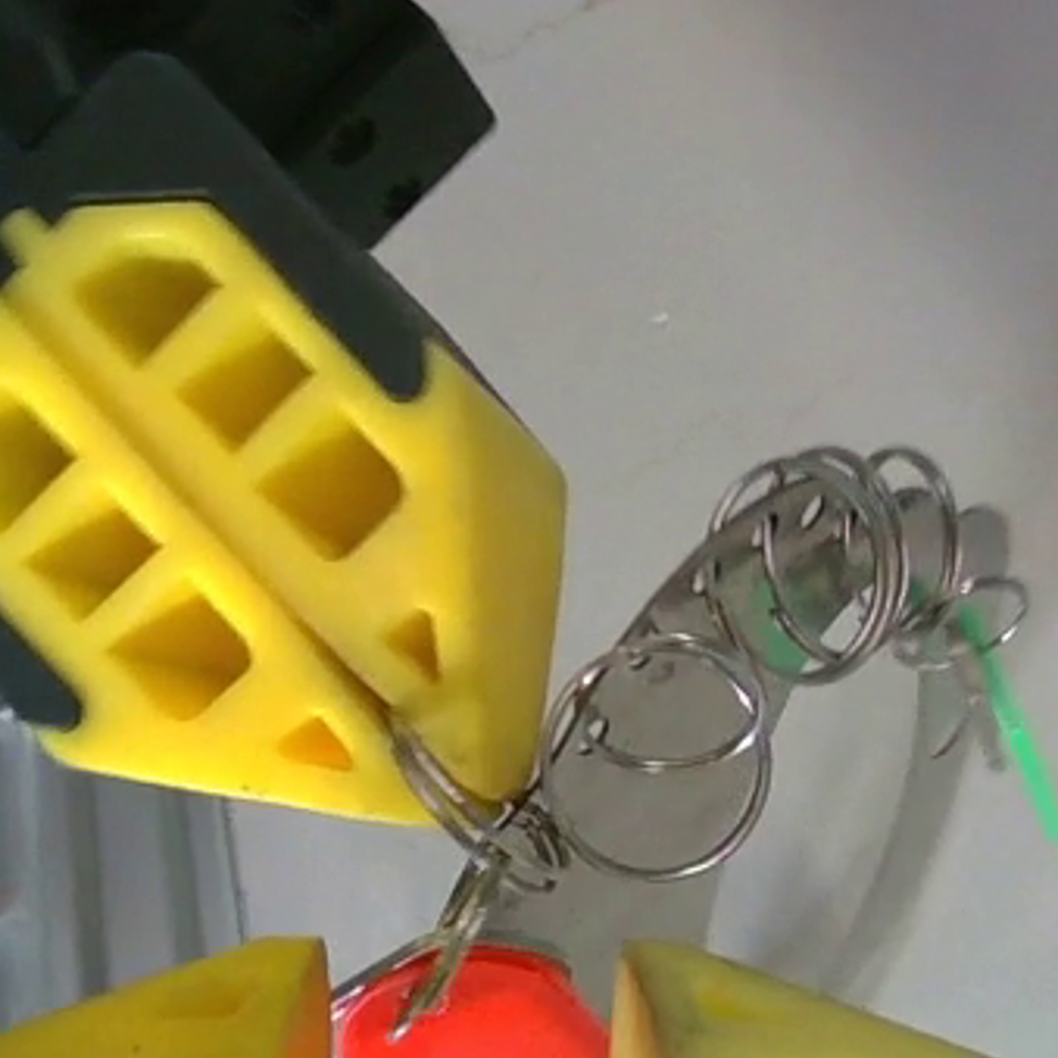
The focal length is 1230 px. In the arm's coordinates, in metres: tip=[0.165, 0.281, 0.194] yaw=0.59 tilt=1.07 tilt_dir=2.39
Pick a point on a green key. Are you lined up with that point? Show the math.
Green key: pixel (1015, 716)
Spot straight below the gripper: (557, 1044)
Gap right in the picture ≈ 0.054 m
Gap up in the picture ≈ 0.091 m
Picture right, in the arm's axes = (cos(yaw), sin(yaw)) = (cos(0.59), sin(0.59)) = (0.831, 0.556)
Picture up, in the arm's axes = (-sin(yaw), cos(yaw)) = (-0.556, 0.831)
Move = gap right × picture right + gap up × picture up = 0.054 × (0.831, 0.556) + 0.091 × (-0.556, 0.831) = (-0.006, 0.106) m
Target = tip + move = (0.165, 0.281) + (-0.006, 0.106) = (0.159, 0.387) m
Distance to move = √((-0.006)² + 0.106²) = 0.106 m
Lined up (within 0.02 m)? 0.106 ≥ 0.02, so no
